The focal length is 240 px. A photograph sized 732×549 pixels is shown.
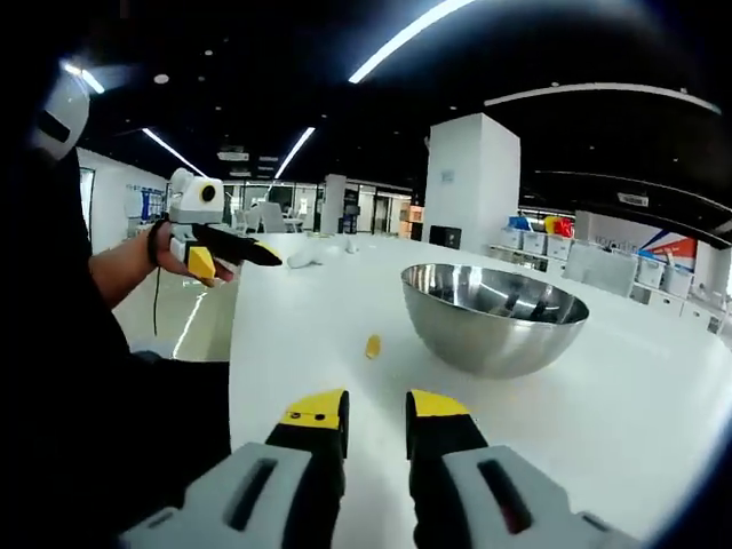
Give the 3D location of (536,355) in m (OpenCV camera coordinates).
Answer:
(0.115, 0.058, 0.140)

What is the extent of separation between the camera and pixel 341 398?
0.300ft

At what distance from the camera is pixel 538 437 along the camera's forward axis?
0.12m

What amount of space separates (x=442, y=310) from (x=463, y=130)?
3524 millimetres

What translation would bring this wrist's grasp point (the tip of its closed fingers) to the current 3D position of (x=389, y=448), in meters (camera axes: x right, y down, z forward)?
(-0.004, 0.060, 0.002)

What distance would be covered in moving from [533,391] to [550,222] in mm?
2555

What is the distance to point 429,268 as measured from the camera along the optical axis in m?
0.29

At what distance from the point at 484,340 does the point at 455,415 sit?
8.2 cm

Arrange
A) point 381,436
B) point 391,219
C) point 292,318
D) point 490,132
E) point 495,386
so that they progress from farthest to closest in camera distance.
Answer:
1. point 391,219
2. point 490,132
3. point 292,318
4. point 495,386
5. point 381,436

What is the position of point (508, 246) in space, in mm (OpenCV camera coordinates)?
(1545, -344, 2557)

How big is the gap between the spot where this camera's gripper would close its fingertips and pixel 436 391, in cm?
9.1

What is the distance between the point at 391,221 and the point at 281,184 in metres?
3.18

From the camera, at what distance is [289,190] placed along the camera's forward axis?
237.10 inches

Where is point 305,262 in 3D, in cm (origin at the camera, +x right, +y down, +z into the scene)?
(-19.8, -3.6, 64.2)

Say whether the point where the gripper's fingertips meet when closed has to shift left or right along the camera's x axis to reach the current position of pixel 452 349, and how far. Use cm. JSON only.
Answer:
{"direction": "right", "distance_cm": 4.6}

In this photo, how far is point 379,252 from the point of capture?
101.8 centimetres

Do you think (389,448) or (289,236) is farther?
(289,236)

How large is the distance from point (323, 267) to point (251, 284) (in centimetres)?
24.1

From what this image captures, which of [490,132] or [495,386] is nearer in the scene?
[495,386]

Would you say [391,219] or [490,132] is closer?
[490,132]

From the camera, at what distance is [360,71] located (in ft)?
6.49

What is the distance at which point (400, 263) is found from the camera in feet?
2.63

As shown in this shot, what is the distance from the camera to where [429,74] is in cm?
214.2

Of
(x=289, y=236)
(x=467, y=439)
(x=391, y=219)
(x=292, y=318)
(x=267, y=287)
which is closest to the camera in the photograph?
(x=467, y=439)

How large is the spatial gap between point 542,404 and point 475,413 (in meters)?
0.07

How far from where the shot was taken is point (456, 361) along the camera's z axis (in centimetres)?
18.0

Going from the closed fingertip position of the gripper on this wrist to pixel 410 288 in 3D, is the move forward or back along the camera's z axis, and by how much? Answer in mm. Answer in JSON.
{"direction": "forward", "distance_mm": 72}
